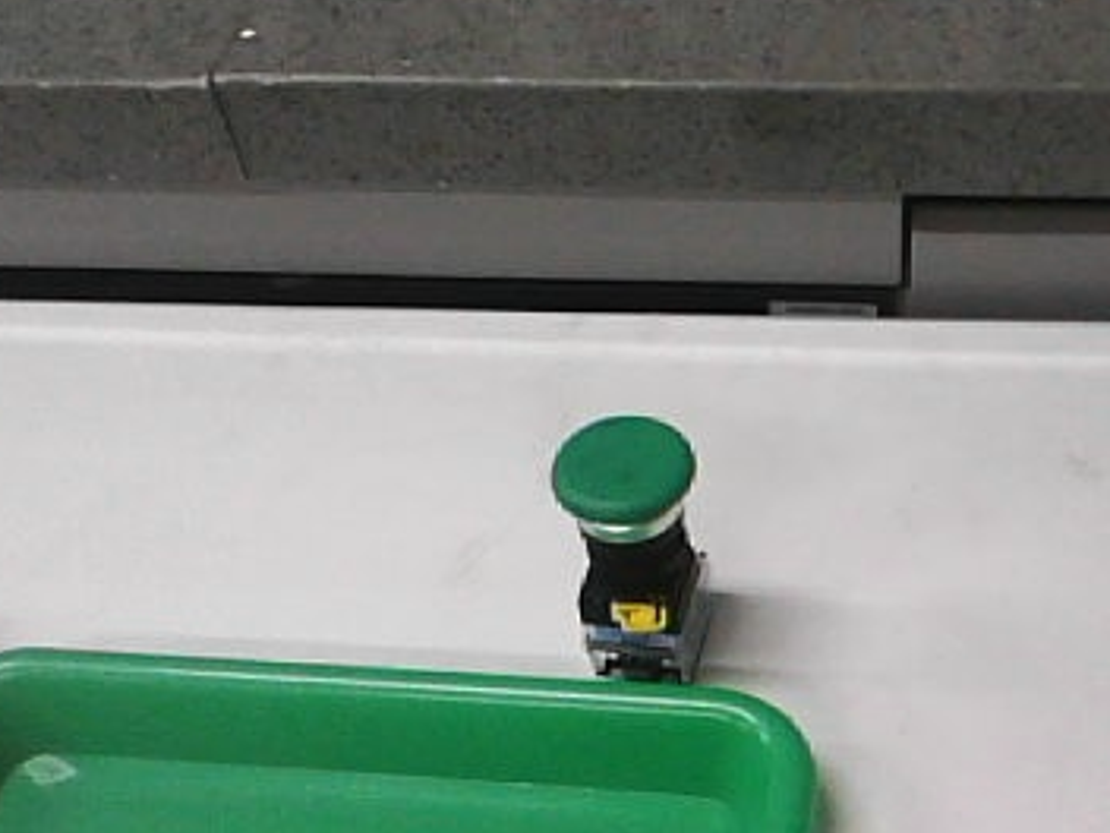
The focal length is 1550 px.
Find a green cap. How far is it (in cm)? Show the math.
Pixel: (622, 468)
Opposite edges: (553, 471), (692, 471)
Span in the image = 692 - 553 = 139 px
Physical span ≈ 3.6 cm
Distance = focal length * physical span / span in the image = 1550 * 3.6 / 139 = 40.1 cm
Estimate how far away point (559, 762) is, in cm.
42.5
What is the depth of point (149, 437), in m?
0.54
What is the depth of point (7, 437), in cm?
54.5
